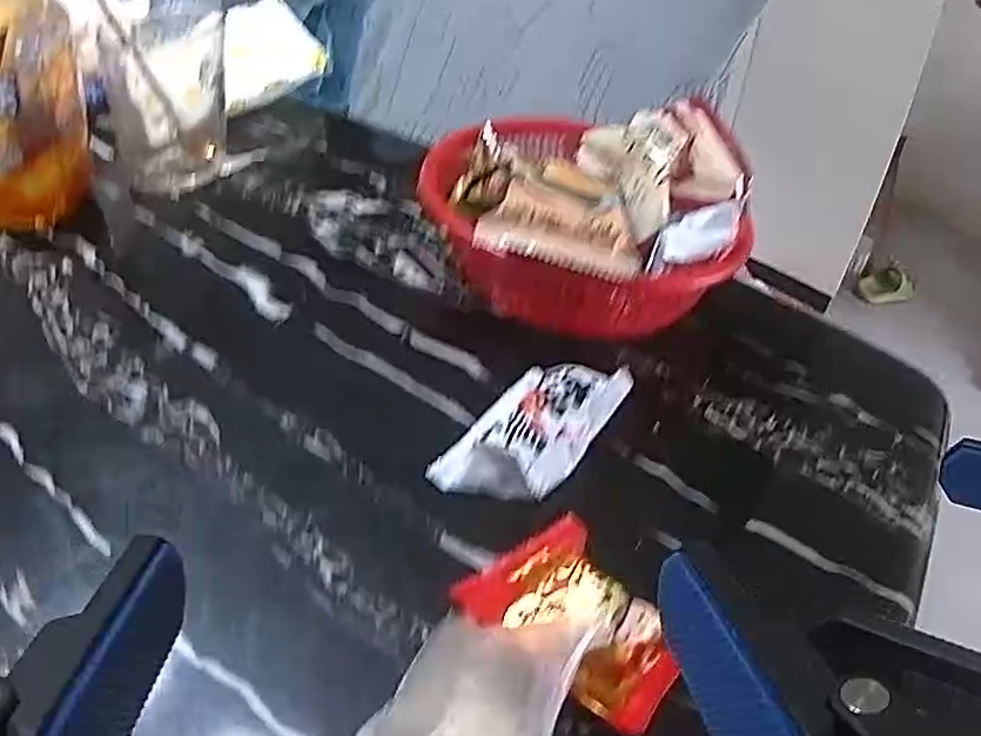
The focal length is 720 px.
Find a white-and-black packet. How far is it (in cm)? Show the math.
Position in the image: (525, 430)
Edges: (475, 494), (599, 370)
Size in the image = sqrt((599 - 475)^2 + (494 - 370)^2) = 175 px
Real size ≈ 7.2 cm
Depth = focal length * real size / size in the image = 720 * 7.2 / 175 = 29.6 cm
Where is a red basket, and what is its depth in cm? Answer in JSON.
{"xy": [584, 295], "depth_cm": 31.7}
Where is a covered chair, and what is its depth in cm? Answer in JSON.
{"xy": [560, 19], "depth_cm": 66.4}
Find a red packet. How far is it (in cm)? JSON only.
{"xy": [566, 601], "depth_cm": 22.7}
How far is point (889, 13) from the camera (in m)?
1.166
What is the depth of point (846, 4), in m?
1.219
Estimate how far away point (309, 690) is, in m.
0.221
